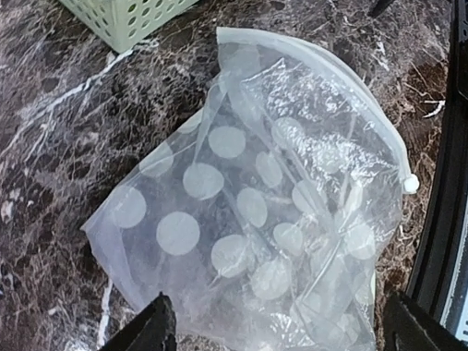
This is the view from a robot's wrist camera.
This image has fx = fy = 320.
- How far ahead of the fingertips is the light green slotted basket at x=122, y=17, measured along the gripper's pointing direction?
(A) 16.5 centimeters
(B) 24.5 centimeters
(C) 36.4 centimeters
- A
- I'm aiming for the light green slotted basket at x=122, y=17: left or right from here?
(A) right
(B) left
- B
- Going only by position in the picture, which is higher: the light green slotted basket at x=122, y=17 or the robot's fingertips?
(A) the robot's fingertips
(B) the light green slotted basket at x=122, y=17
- B
